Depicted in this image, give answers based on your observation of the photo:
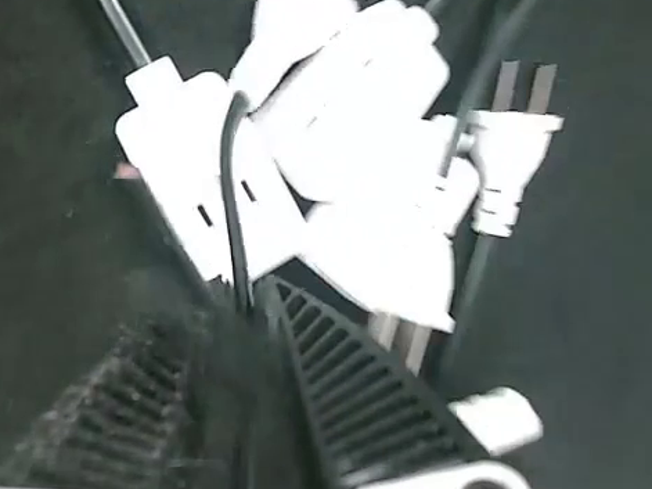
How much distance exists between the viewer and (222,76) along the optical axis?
160mm

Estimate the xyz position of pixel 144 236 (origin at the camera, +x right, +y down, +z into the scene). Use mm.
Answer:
(-47, -2, 161)

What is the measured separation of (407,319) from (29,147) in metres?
0.101

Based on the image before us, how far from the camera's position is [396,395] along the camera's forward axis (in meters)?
0.097

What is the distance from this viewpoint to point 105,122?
152mm

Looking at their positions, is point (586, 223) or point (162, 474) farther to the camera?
point (586, 223)

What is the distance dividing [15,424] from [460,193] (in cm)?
12.8

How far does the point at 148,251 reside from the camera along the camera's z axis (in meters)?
0.162

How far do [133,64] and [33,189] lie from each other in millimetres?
39

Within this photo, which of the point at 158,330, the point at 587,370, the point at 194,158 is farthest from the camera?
the point at 587,370

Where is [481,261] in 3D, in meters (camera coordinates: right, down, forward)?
(0.049, 0.005, 0.201)

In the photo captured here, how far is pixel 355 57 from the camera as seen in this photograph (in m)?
0.156

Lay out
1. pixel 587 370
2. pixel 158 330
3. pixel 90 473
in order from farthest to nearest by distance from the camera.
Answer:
pixel 587 370
pixel 158 330
pixel 90 473

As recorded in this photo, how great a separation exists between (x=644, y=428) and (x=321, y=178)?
0.165 metres

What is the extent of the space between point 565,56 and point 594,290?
0.079 metres

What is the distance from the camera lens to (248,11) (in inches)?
6.28

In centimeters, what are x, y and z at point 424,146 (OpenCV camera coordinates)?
(2.6, -2.6, 16.6)

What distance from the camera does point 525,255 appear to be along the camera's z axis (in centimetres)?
20.7

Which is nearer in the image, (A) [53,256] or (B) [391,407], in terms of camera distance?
(B) [391,407]

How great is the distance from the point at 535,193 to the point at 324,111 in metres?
0.085

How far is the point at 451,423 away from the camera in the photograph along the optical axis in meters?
0.092

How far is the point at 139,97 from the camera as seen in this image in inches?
5.62
